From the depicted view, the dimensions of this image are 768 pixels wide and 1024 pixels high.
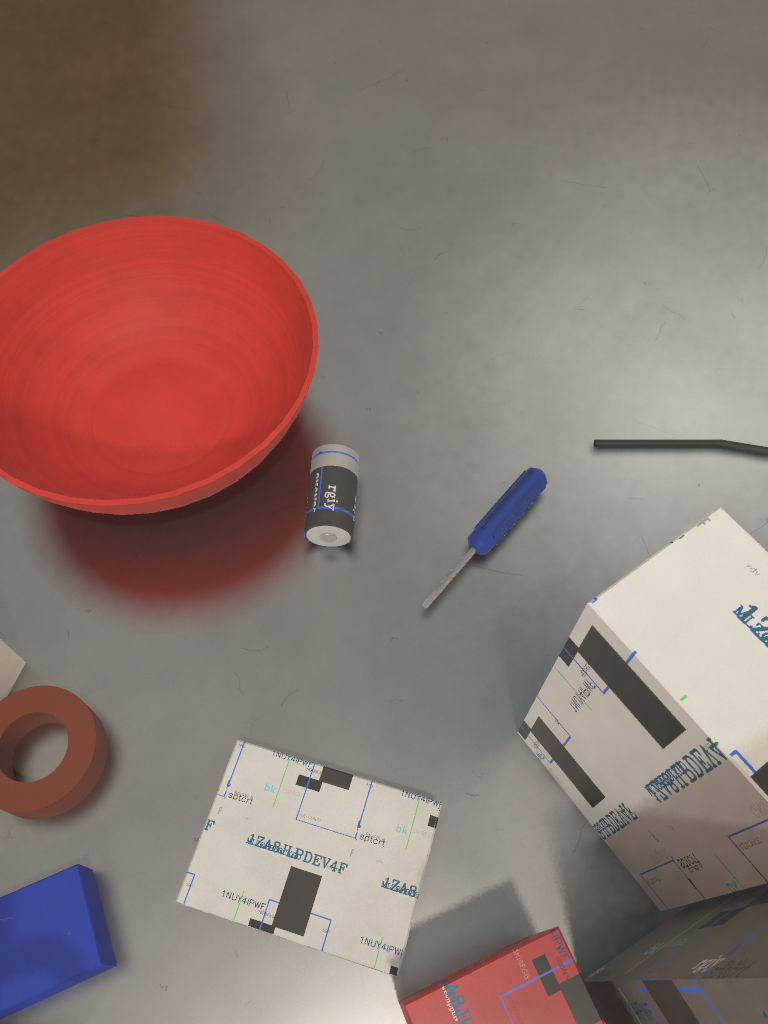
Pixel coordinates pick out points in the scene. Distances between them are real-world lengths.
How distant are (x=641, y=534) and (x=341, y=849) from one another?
0.230 metres

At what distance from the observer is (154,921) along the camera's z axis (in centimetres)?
37.1

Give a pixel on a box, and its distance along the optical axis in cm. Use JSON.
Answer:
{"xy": [313, 856], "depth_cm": 35.9}

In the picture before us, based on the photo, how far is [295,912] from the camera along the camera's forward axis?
0.349 m

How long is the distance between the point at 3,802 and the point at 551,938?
0.791 feet

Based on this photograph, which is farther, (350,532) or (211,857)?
(350,532)

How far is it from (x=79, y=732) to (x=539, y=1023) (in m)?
0.231

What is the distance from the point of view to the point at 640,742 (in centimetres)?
29.5

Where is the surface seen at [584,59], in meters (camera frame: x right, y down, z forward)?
(0.157, -0.355, 0.669)

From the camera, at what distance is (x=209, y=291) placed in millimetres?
509

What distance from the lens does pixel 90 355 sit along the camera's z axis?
508mm

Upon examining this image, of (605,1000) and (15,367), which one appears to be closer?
(605,1000)

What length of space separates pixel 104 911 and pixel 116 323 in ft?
1.057

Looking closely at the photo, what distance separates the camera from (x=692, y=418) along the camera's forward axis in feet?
1.647

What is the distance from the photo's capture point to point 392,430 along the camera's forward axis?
497 millimetres

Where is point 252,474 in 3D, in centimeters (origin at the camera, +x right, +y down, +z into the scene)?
(-7.4, -2.1, 48.2)

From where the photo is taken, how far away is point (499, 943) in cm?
36.8

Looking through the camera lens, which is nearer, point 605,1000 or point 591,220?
point 605,1000
